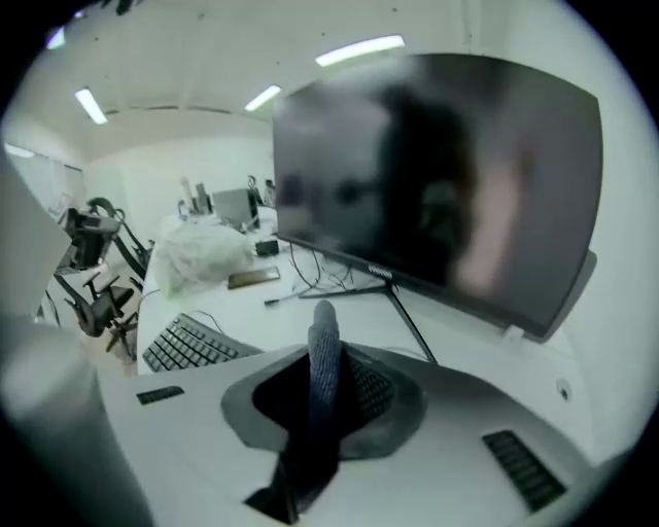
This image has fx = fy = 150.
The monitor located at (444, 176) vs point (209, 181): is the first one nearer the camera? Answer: yep
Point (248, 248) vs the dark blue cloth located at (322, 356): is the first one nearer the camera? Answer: nope
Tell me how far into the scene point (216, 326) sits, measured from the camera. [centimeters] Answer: roughly 28.1 cm
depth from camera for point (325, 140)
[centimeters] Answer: roughly 23.6 cm
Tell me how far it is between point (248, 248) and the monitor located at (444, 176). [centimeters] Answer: roughly 52.8 cm
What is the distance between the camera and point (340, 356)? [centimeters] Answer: roughly 9.4 cm
